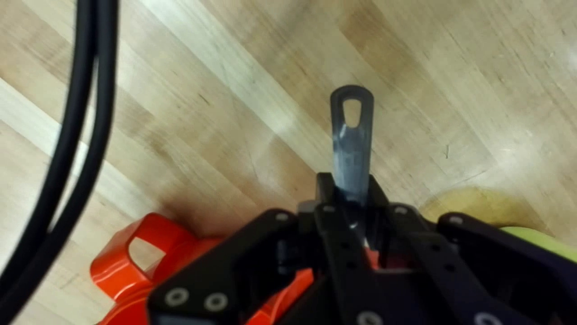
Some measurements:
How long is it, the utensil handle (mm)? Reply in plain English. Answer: 53mm, roughly.
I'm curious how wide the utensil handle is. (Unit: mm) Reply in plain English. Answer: About 17mm across.
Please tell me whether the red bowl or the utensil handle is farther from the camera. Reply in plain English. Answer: The red bowl lies farther out.
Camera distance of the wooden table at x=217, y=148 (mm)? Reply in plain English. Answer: 244mm, roughly.
